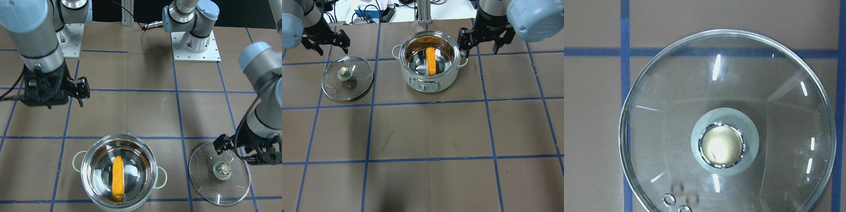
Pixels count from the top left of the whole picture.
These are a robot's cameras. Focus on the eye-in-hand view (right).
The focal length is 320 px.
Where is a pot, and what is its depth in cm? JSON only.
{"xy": [658, 93], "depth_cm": 34.2}
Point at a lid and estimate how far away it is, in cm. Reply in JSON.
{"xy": [748, 204], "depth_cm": 35.4}
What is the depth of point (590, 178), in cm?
36.6
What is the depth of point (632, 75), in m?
0.353
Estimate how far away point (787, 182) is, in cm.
35.5
